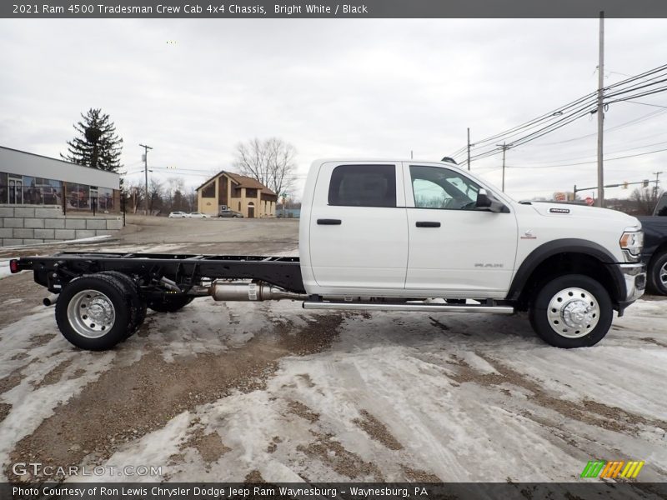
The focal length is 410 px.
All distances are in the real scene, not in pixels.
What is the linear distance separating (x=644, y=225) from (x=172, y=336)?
26.8 ft

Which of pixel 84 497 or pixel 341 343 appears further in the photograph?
pixel 341 343

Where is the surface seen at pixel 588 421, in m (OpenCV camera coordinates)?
(1.91, 1.29, 3.08)

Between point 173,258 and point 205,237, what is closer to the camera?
point 173,258

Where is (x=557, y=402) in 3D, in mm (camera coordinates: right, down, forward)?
(1832, 1252, 3359)

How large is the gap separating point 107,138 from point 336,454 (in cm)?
6678

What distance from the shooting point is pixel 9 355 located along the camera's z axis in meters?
4.40

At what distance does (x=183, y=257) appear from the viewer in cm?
543

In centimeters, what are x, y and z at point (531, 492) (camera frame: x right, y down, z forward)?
(112, 137, 231)

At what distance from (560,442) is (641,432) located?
651mm

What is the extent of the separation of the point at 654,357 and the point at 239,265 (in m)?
4.60

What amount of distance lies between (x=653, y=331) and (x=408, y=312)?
10.3 ft

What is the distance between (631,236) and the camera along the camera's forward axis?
443 cm

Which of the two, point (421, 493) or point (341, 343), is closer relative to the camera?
point (421, 493)

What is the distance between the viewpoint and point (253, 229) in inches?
1054

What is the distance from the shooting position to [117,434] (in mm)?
2912

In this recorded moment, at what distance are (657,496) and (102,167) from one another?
6611cm

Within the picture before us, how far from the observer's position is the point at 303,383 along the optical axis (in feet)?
12.2

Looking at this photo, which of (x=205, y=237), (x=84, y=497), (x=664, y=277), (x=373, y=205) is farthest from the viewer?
(x=205, y=237)

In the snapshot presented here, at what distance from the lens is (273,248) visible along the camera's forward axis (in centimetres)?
1473

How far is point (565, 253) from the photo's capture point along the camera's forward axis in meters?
4.57

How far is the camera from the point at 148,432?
2930mm

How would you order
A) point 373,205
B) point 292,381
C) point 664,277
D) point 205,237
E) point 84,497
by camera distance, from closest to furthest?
1. point 84,497
2. point 292,381
3. point 373,205
4. point 664,277
5. point 205,237
